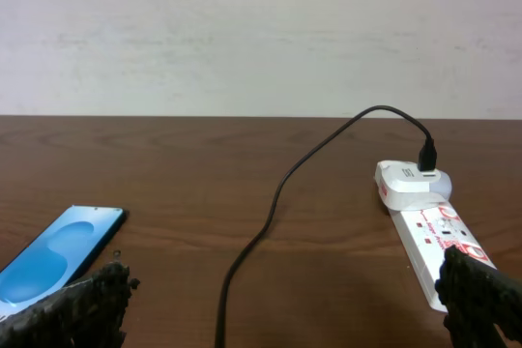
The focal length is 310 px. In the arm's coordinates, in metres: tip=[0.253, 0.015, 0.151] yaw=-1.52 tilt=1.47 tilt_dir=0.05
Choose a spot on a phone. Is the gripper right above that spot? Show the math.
Phone: pixel (54, 261)
Going straight down, the gripper lands: below the picture
Gap right in the picture ≈ -0.211 m
Gap up in the picture ≈ 0.148 m
Picture right, in the arm's axes = (cos(yaw), sin(yaw)) = (cos(-1.52), sin(-1.52)) = (0.051, -0.999)
Picture up, in the arm's axes = (-sin(yaw), cos(yaw)) = (0.999, 0.051)
Move = gap right × picture right + gap up × picture up = -0.211 × (0.051, -0.999) + 0.148 × (0.999, 0.051) = (0.137, 0.218) m
New position = tip + move = (0.253, 0.015) + (0.137, 0.218) = (0.390, 0.233) m
Distance to move = √(0.137² + 0.218²) = 0.257 m
Lined up (within 0.02 m)? 0.257 ≥ 0.02, so no
